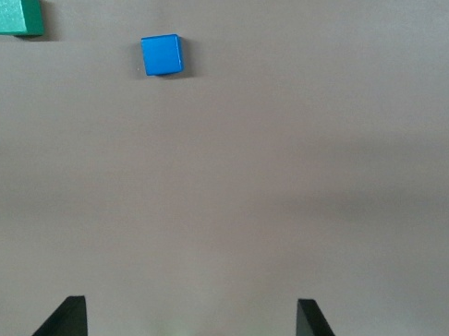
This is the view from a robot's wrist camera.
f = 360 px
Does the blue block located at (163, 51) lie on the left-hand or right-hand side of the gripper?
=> left
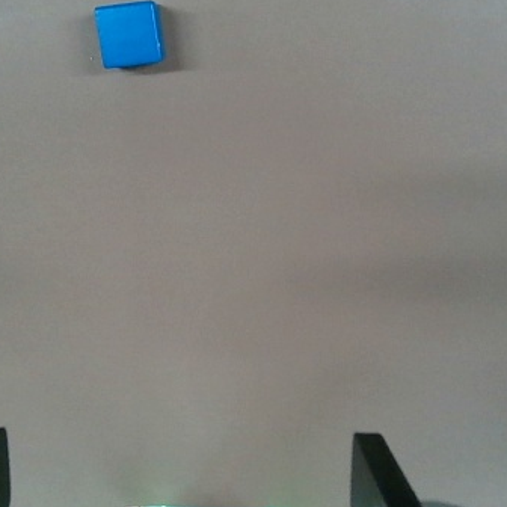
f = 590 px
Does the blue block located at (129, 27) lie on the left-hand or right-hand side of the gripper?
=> left
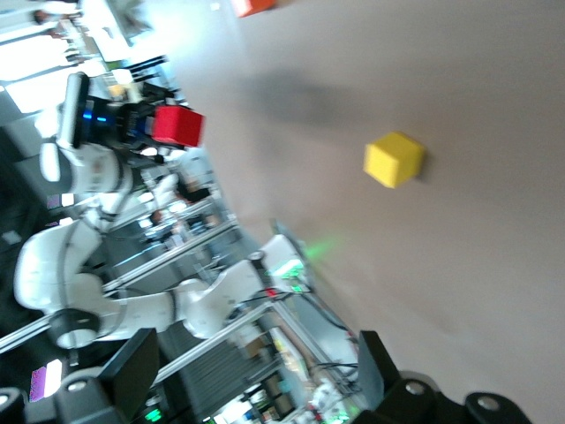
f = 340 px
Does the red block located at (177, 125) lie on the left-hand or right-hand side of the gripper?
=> left
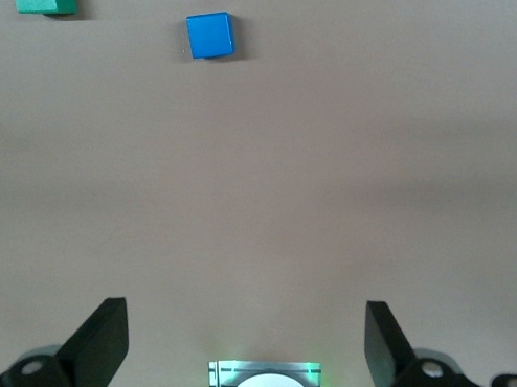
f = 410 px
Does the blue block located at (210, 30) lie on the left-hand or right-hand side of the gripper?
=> left
